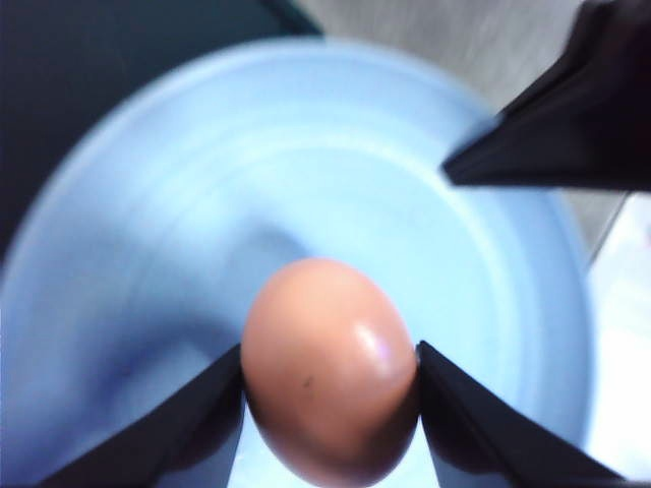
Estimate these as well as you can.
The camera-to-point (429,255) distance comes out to 0.193 m.
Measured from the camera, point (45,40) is 0.243 m away.
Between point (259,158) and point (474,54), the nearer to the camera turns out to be point (259,158).
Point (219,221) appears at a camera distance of 0.183 m.
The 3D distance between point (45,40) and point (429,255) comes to 0.228 m.
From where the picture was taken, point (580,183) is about 0.149 m away.
